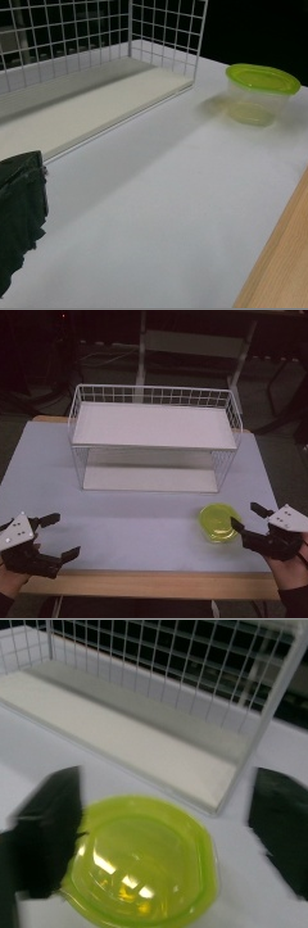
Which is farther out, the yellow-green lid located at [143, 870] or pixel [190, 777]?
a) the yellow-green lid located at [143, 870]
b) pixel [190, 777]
b)
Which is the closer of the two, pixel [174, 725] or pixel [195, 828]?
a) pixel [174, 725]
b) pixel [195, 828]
b)
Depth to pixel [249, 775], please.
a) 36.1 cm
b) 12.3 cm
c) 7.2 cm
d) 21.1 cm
a)
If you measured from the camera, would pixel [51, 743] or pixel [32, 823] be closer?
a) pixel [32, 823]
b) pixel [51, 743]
a)
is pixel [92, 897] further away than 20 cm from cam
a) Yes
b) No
b)
